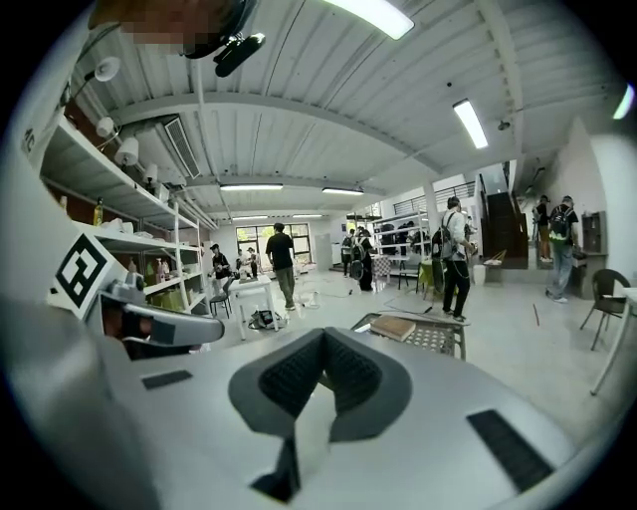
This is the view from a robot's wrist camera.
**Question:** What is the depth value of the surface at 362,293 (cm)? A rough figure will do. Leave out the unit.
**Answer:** 335

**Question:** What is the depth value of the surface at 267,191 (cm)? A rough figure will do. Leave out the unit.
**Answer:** 374

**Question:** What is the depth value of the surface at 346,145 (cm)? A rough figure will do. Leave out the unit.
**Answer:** 228

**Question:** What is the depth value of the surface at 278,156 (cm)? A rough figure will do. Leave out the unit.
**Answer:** 240

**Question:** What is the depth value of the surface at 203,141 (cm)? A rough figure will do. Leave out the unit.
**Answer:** 155

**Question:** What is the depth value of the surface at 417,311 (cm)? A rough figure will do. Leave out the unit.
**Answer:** 206

